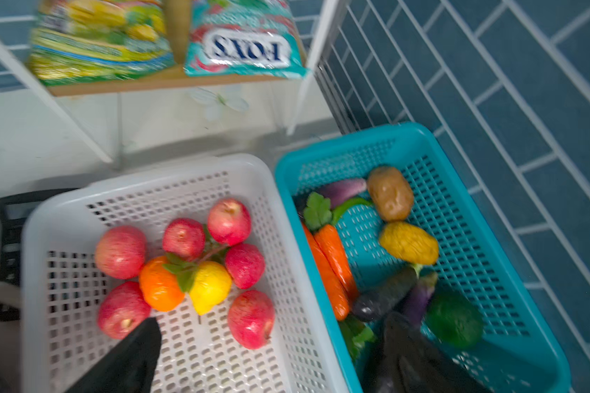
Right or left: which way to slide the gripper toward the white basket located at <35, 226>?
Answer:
left
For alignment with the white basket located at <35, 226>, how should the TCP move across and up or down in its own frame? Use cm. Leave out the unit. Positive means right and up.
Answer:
[-23.8, -5.2]
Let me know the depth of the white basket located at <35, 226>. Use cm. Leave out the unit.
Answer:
24.5
